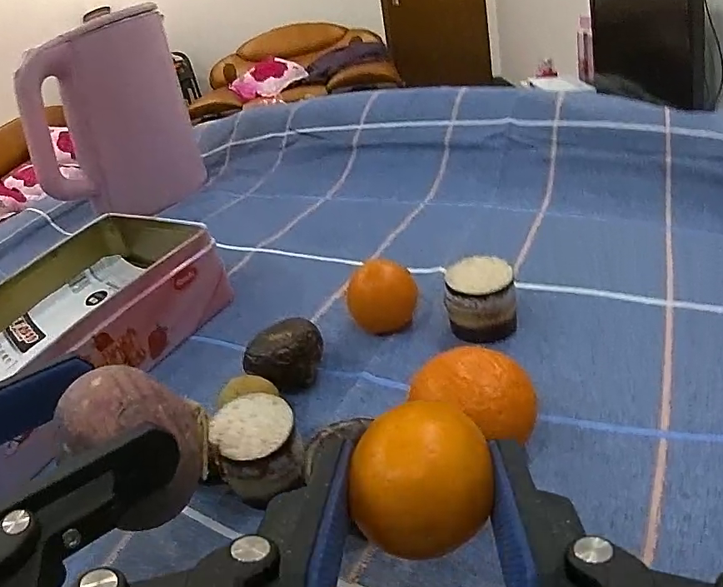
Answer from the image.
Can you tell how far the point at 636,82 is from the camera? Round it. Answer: Around 1.57 meters.
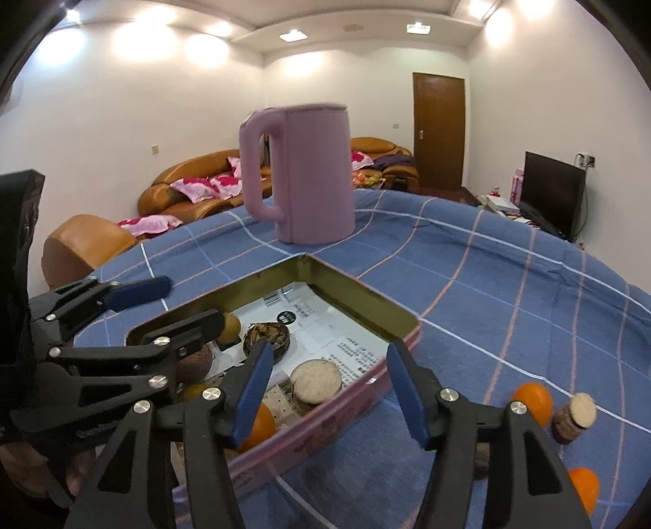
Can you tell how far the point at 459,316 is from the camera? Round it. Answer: Around 0.23 meters.
